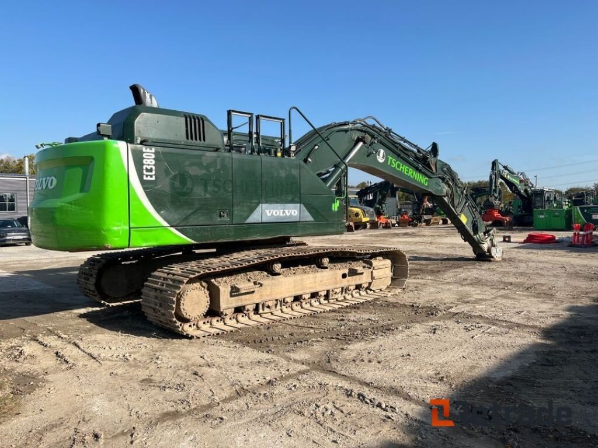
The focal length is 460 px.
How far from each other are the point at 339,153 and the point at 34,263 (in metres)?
10.8

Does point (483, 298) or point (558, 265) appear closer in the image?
point (483, 298)

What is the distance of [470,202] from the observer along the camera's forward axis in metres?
12.7

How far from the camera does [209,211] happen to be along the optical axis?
5.99m

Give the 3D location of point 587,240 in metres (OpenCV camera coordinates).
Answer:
(10.92, 0.63, 17.50)

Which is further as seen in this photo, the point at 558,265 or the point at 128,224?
the point at 558,265

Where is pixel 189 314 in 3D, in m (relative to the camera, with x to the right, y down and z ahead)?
(-1.36, 1.12, 5.74)

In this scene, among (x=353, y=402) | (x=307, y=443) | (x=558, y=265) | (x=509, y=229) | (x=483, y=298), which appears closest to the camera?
(x=307, y=443)

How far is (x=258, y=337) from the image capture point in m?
5.83

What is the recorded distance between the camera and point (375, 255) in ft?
28.3

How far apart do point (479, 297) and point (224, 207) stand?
16.3 ft

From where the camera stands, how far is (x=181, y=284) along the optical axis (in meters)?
5.46

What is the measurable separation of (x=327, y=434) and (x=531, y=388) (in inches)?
80.4

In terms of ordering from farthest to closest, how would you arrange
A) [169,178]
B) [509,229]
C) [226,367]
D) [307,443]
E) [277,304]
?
[509,229], [277,304], [169,178], [226,367], [307,443]

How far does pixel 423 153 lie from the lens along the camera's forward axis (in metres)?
11.1

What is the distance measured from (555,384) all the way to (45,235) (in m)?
5.62

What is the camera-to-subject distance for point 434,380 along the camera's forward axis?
4.34m

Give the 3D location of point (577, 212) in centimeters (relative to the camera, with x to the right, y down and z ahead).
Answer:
(1587, -65, 2639)

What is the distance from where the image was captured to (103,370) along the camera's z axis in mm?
4723

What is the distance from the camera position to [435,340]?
222 inches

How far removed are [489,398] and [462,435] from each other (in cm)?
76

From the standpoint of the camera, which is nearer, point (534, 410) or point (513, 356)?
point (534, 410)

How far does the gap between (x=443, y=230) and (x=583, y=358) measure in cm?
2403
